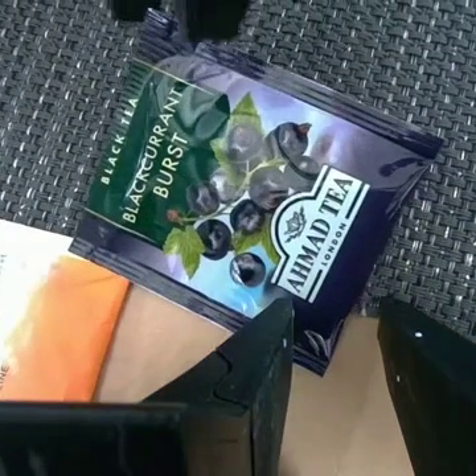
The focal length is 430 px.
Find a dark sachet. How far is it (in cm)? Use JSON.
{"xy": [258, 176], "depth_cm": 11.4}
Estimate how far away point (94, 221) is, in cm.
12.3
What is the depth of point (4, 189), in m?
0.128
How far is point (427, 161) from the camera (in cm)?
11.4
